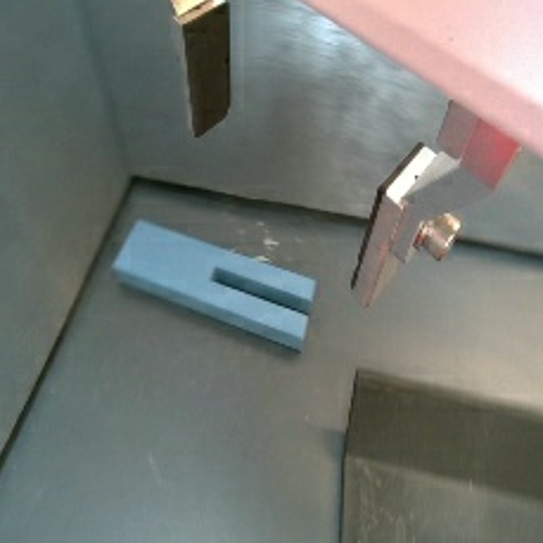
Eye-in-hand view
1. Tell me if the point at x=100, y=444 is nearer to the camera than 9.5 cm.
No.
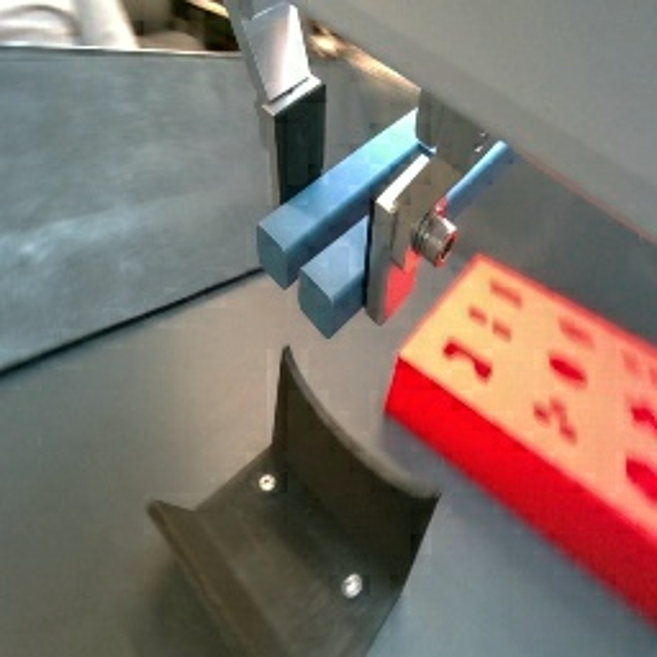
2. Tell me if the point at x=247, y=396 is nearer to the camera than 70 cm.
Yes.
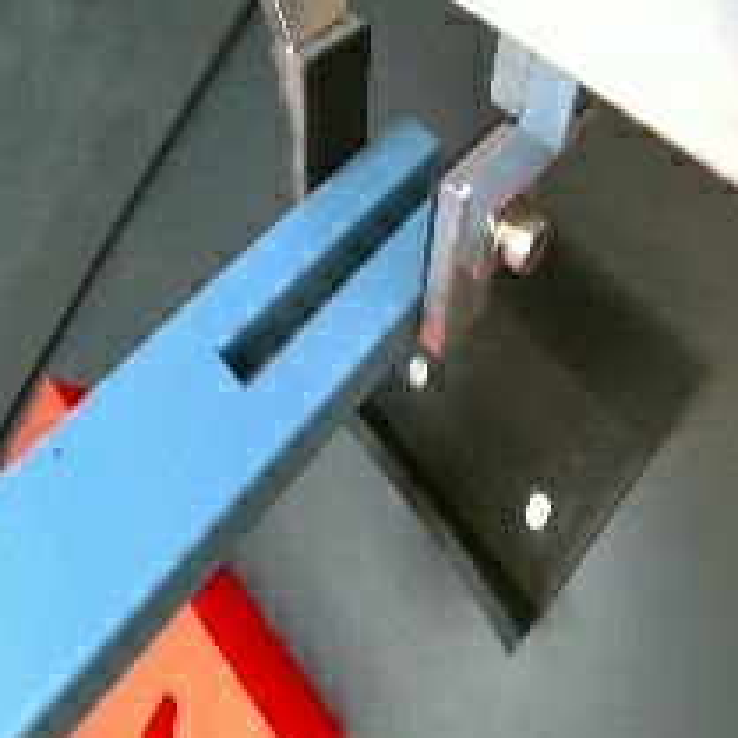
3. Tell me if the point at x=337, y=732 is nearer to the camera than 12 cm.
No.
